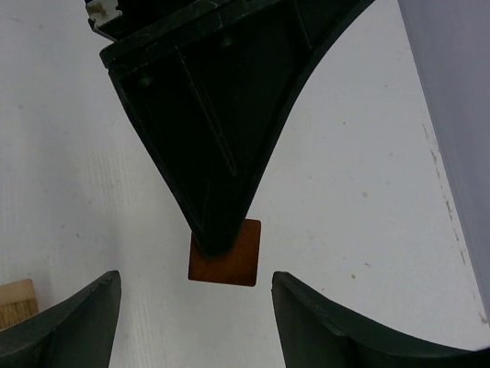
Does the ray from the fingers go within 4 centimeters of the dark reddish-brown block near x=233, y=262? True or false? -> True.
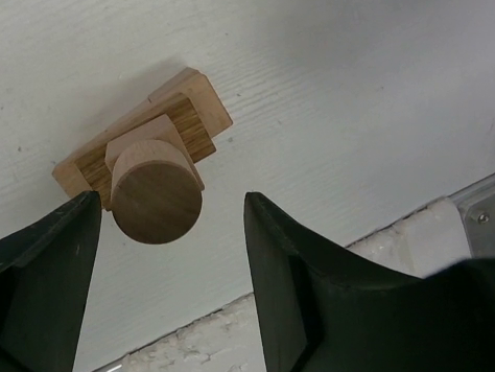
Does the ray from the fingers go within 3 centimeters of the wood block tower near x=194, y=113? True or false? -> True.
